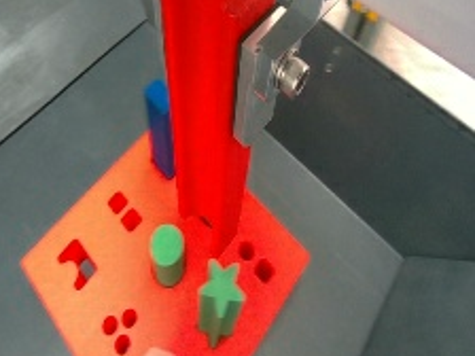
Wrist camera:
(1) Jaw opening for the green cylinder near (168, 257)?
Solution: 31 millimetres
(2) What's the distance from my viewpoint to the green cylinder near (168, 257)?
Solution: 318 millimetres
